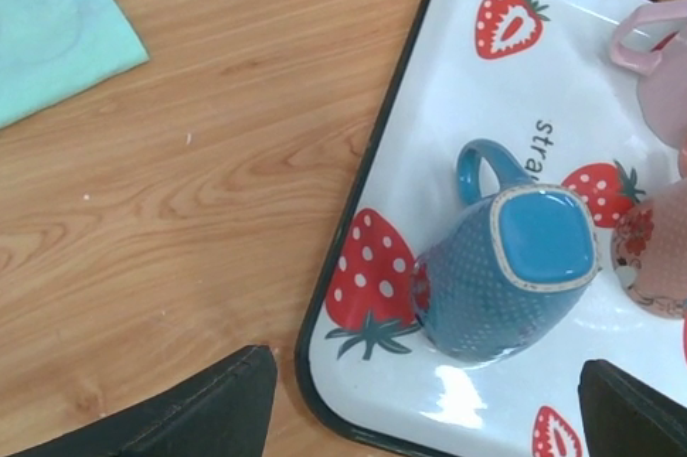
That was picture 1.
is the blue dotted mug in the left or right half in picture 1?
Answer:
right
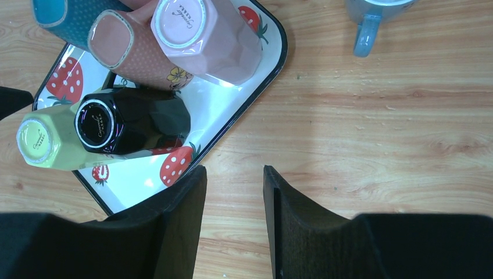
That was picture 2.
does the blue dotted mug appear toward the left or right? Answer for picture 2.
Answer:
left
